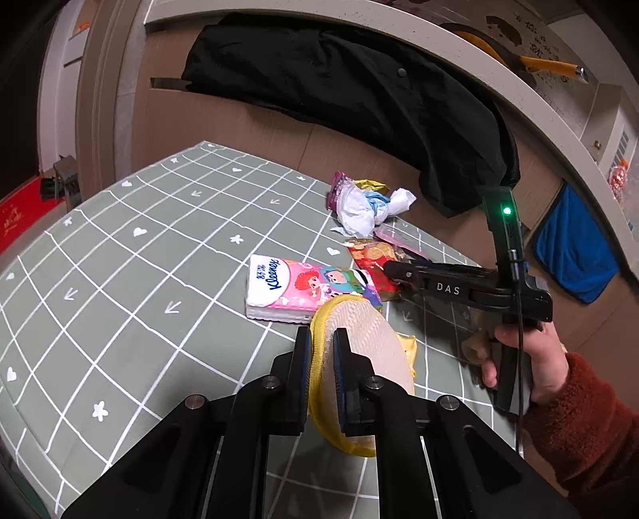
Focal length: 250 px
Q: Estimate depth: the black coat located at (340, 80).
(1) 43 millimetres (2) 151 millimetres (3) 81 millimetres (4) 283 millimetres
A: 4
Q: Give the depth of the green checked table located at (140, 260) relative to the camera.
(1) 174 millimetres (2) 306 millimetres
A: 1
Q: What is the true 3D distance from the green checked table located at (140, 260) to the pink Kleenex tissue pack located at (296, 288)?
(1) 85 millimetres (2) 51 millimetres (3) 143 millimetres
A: 3
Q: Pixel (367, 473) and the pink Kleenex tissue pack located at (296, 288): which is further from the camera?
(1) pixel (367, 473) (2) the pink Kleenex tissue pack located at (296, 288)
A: 2
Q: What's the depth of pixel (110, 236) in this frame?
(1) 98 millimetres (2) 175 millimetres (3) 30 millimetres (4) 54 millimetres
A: 2
